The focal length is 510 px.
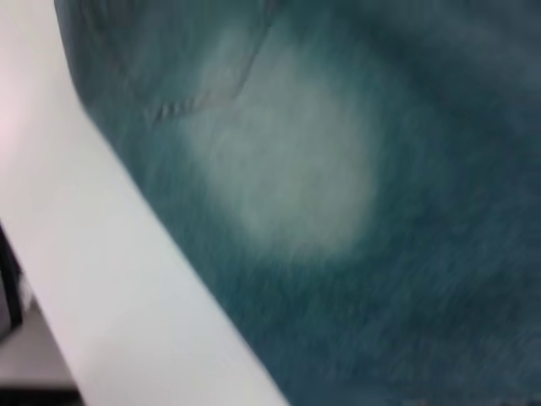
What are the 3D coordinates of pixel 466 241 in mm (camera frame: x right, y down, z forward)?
(86, 17, 233)

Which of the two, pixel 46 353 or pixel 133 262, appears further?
pixel 46 353

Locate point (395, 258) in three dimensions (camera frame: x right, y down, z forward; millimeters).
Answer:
(57, 26, 246)

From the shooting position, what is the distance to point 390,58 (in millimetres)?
279

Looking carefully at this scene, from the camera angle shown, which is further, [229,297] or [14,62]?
[14,62]

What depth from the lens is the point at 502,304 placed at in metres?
0.22

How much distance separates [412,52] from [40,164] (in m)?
0.29

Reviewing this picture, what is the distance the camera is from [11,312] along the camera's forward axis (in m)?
0.67

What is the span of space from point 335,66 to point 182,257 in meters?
0.14

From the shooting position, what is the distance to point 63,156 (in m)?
0.40

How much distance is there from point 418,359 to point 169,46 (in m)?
0.27

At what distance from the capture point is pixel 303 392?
9.86 inches

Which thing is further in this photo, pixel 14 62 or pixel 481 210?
pixel 14 62

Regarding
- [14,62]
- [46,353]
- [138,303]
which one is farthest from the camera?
[46,353]

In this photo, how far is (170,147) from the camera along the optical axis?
1.121 ft

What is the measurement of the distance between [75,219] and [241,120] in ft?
0.48

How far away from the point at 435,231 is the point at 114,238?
8.28 inches

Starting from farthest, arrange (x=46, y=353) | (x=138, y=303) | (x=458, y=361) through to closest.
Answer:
(x=46, y=353) > (x=138, y=303) > (x=458, y=361)

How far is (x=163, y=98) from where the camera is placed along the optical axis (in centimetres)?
36.0

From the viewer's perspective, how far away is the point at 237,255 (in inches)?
11.43

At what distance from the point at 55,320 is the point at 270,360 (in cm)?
16.9

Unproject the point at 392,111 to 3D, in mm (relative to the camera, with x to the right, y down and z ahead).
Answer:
(61, -49, 269)

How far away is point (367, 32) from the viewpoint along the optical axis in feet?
0.95
